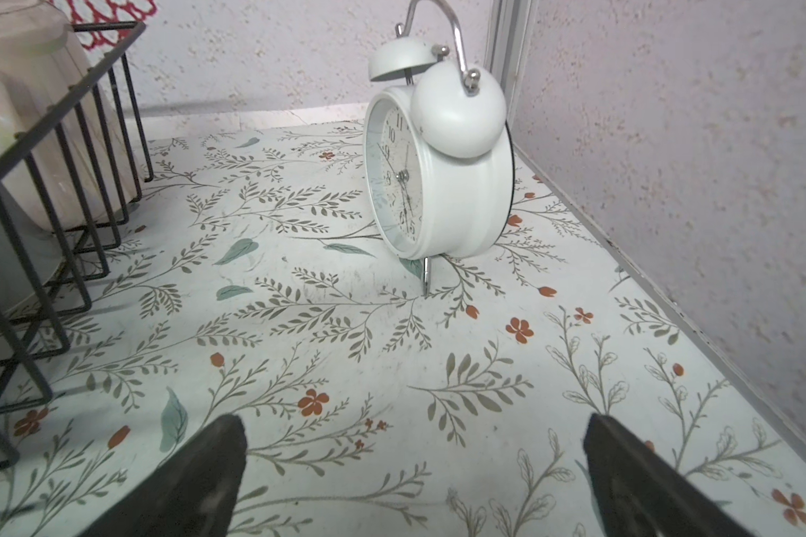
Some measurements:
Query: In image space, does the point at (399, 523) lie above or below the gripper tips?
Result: Below.
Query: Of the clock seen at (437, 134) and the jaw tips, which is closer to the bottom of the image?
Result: The jaw tips.
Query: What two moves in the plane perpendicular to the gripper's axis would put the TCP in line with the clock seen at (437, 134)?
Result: 1.2 cm right and 4.9 cm up.
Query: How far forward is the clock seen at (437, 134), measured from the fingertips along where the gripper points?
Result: Around 11.3 cm.
